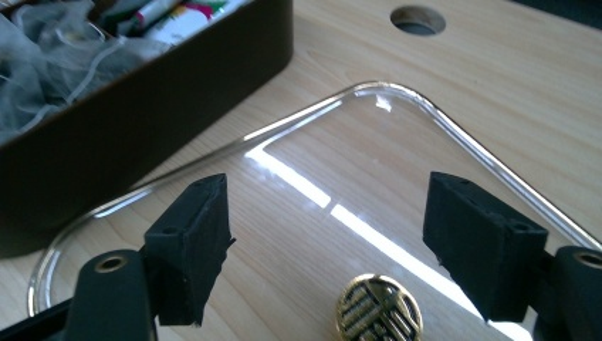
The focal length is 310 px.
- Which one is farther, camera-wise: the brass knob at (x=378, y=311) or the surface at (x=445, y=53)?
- The surface at (x=445, y=53).
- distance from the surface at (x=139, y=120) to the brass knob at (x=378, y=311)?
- 145 mm.
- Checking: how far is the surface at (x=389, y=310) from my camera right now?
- 118 mm.
